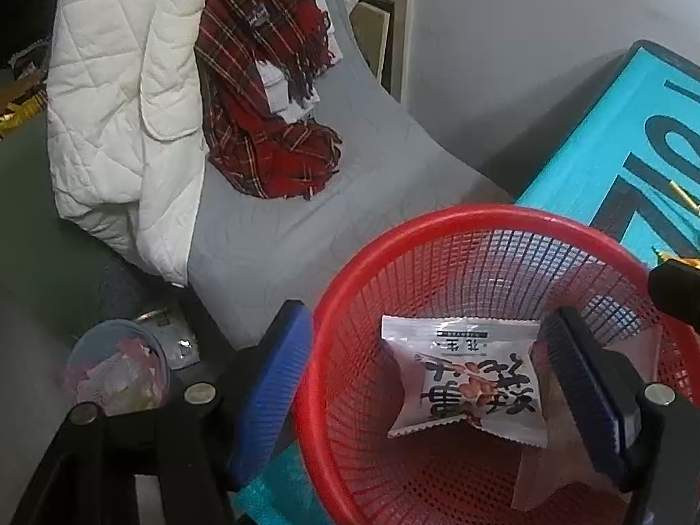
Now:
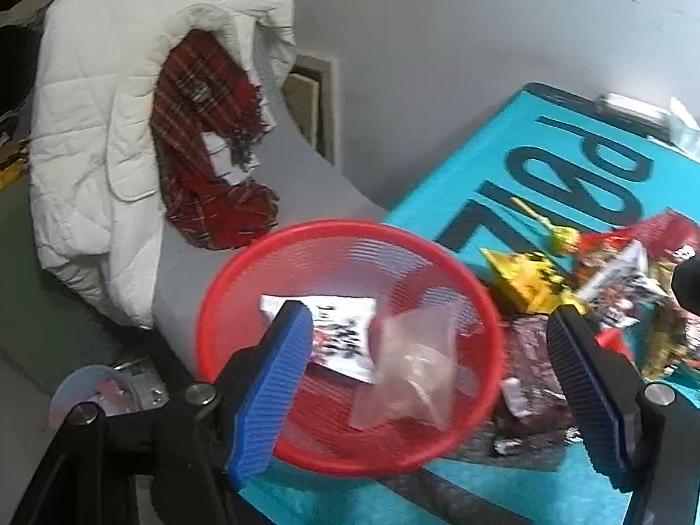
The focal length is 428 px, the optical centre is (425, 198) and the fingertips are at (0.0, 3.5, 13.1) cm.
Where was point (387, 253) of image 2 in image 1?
[548, 250]
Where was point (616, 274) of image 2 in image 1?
out of view
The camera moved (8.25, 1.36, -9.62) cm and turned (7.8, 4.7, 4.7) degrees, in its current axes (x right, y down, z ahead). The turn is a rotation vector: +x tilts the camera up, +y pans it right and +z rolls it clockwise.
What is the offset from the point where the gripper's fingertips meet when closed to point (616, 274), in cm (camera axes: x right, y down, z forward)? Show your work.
Same point in image 1: out of view, so can't triangulate
Estimated depth ≈ 31.0 cm
Right of the camera ≈ 15.1 cm
Down from the camera ≈ 6.0 cm
Offset = (right, down, depth) - fingertips = (15.1, 6.0, 31.0) - (0.0, 3.5, 13.1) = (15.1, 2.5, 17.9) cm
Would the fingertips close on that exact spot? no
